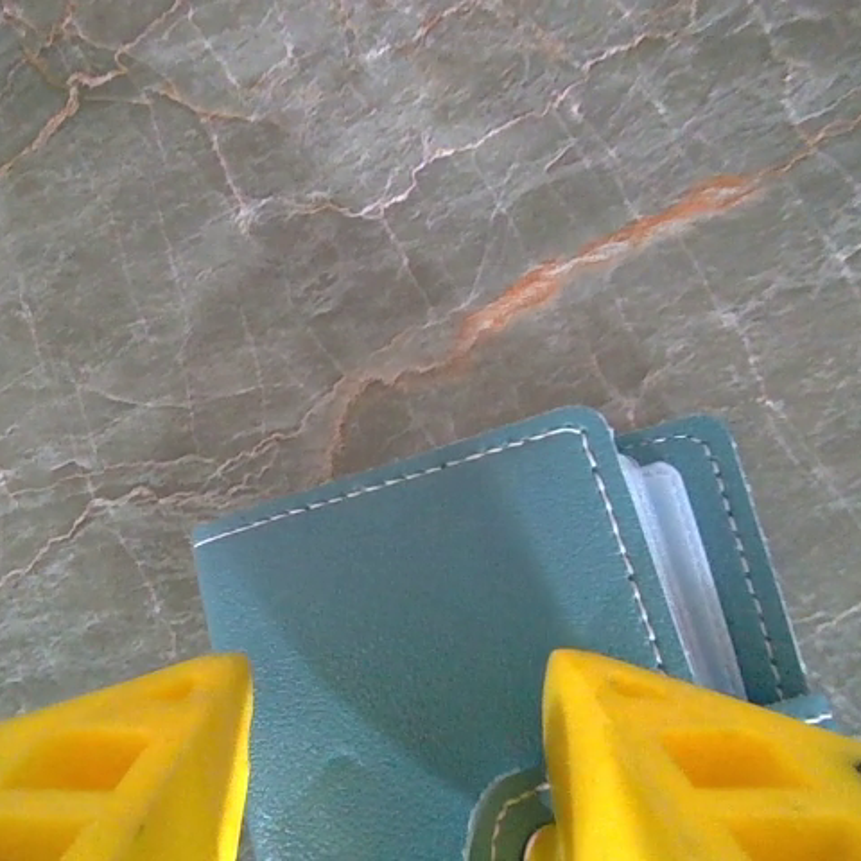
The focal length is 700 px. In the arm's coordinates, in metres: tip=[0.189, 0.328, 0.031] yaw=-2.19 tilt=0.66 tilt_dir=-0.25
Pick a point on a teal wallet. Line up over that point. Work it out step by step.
Teal wallet: pixel (409, 574)
Where the gripper would land: (405, 684)
Error right in the picture ≈ 0.001 m
Error up in the picture ≈ 0.014 m
Picture right, in the arm's axes = (cos(yaw), sin(yaw)) = (cos(-2.19), sin(-2.19)) = (-0.580, -0.814)
Picture up, in the arm's axes = (-sin(yaw), cos(yaw)) = (0.814, -0.580)
Move = error right × picture right + error up × picture up = 0.001 × (-0.580, -0.814) + 0.014 × (0.814, -0.580) = (0.011, -0.009) m
Target = tip + move = (0.189, 0.328) + (0.011, -0.009) = (0.200, 0.319) m
Distance to move = √(0.011² + (-0.009)²) = 0.014 m
Already lined up (within 0.02 m)? 0.014 < 0.02, so yes
